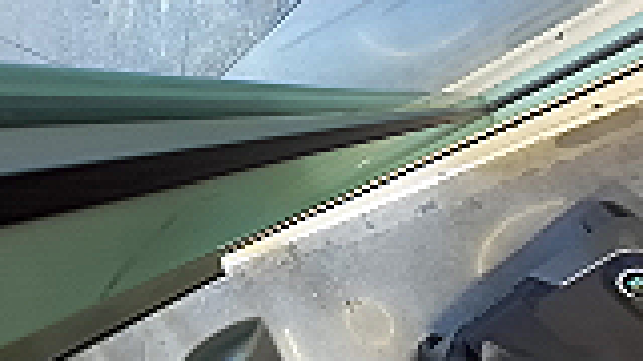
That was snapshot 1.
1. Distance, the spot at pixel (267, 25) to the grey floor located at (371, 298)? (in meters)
0.906
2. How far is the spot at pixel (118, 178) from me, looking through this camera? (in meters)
0.151
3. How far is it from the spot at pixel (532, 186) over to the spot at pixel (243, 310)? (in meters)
1.143
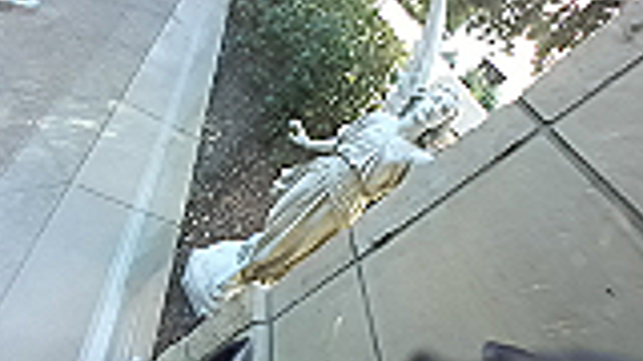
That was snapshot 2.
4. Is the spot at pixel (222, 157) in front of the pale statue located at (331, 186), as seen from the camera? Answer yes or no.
no
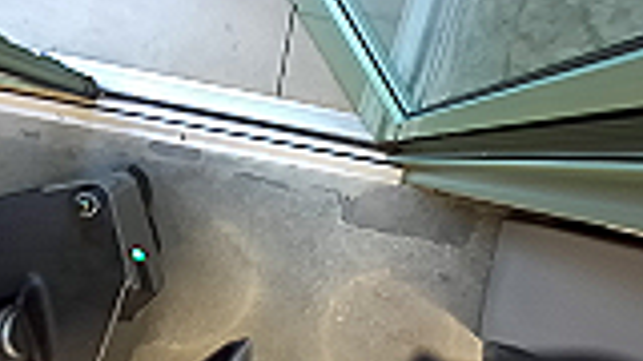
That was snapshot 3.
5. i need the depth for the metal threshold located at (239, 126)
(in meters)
1.107
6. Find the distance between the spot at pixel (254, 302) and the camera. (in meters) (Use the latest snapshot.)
1.097
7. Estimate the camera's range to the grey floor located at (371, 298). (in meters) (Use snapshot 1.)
1.149
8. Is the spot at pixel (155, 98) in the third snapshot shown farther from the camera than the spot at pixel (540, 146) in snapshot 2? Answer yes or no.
yes
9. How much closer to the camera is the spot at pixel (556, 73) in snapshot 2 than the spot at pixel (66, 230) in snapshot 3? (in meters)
0.309
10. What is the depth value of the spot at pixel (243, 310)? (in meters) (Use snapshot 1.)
1.466
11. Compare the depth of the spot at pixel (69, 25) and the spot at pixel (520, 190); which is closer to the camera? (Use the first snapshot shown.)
spot at pixel (520, 190)
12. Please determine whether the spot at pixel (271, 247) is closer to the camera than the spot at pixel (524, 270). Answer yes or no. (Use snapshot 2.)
no
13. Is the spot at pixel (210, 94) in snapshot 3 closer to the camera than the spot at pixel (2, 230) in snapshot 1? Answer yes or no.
no
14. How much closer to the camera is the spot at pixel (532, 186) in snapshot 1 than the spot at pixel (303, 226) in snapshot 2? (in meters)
0.271
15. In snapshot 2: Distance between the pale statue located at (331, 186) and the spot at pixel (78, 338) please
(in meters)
0.936
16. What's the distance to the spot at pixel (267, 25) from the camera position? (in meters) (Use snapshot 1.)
1.093
